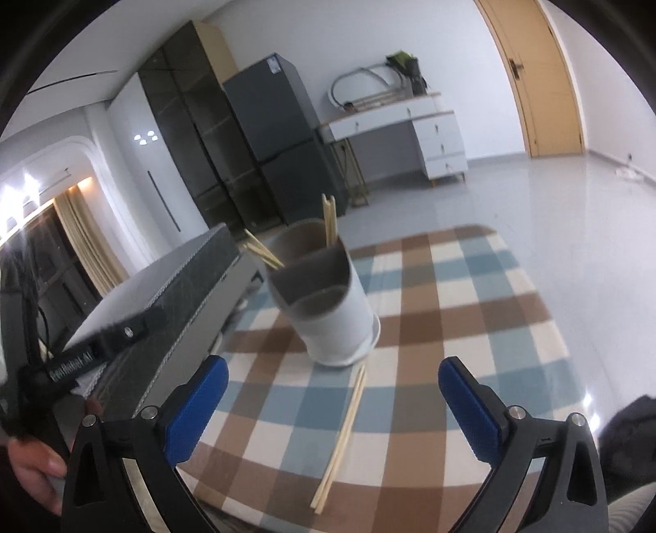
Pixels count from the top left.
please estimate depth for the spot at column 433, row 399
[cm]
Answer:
25.4
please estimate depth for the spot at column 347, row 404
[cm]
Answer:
29.2
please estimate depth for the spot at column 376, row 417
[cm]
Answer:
26.4
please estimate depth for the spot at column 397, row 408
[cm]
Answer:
26.3
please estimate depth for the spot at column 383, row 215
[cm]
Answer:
167.2
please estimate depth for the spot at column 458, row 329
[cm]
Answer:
31.8
